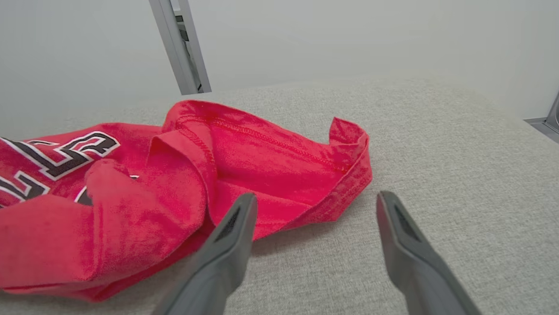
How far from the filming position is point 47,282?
14.5 cm

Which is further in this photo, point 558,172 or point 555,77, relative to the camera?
point 555,77

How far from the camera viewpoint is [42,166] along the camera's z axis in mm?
218

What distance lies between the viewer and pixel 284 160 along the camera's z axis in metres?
0.201

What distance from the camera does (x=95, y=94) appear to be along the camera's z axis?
64.4 cm

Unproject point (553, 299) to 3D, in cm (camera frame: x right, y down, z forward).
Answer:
(14.7, 7.7, 14.3)

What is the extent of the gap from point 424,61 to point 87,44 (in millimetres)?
708

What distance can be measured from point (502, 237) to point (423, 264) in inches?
5.95

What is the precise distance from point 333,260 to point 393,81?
11.51 inches

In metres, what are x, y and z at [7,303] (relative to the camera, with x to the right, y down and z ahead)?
(-0.148, 0.079, 0.172)

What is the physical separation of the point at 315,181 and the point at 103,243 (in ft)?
0.390

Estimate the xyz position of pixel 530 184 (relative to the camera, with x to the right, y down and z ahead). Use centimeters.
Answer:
(19.3, 2.1, 20.8)

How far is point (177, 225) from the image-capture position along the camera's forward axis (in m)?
0.163

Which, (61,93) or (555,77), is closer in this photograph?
(61,93)

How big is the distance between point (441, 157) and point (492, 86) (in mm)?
666

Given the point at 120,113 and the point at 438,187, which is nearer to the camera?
the point at 438,187

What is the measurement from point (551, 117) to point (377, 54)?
0.659m

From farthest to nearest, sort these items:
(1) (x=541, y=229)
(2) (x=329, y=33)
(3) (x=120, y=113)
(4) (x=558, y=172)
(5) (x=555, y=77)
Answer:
(5) (x=555, y=77) > (2) (x=329, y=33) > (3) (x=120, y=113) > (4) (x=558, y=172) > (1) (x=541, y=229)

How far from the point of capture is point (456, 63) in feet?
2.203

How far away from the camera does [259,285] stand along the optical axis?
0.165 metres

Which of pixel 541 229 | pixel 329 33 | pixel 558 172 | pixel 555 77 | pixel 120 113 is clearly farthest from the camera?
pixel 555 77

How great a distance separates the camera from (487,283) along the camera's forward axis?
0.506 feet

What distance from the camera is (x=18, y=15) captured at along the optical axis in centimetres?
55.0
